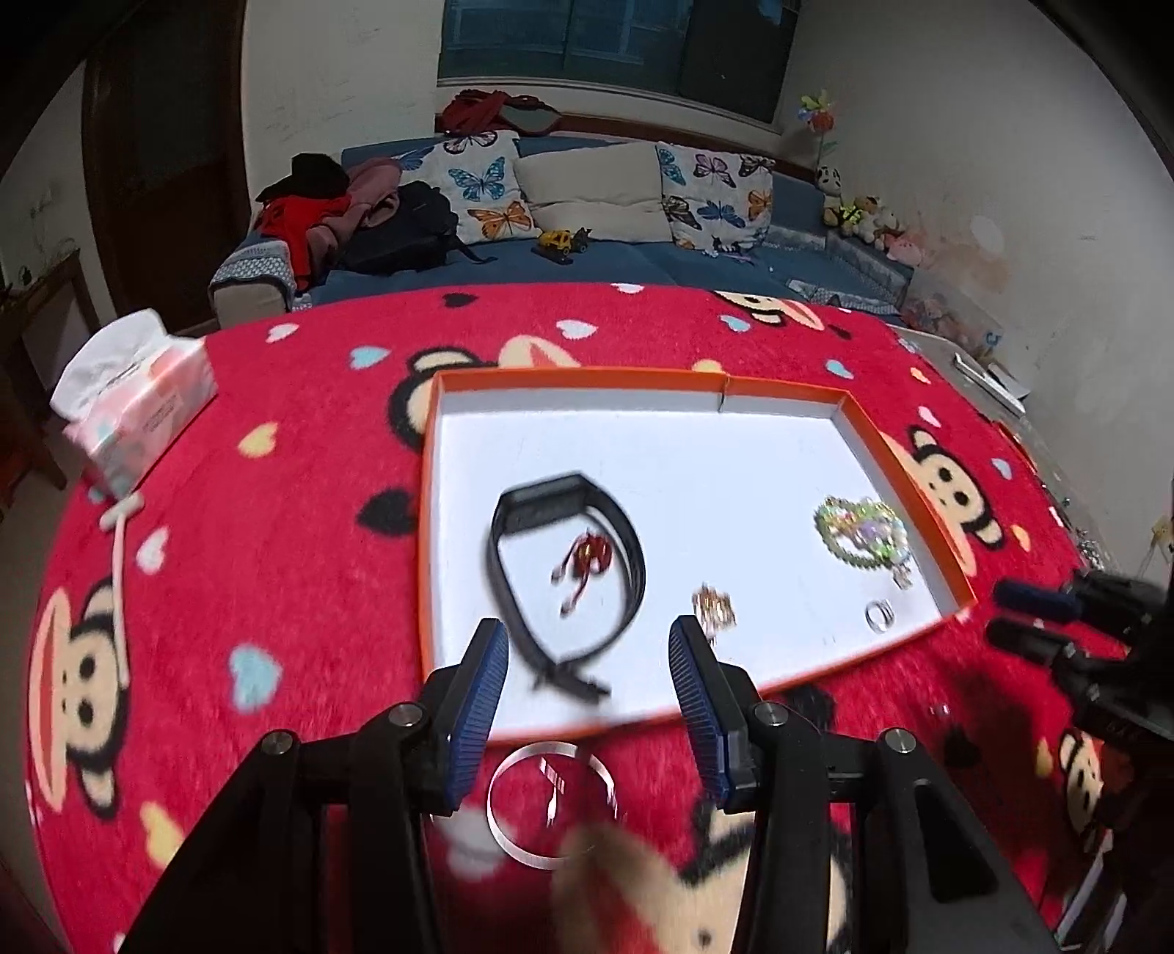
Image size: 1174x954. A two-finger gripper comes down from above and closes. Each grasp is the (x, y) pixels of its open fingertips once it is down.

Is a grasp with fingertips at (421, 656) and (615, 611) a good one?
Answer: No

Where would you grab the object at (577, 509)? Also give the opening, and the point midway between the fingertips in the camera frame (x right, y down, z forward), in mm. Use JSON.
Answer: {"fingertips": [[484, 619], [660, 561]], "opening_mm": 86, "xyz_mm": [-4, 34, 195]}

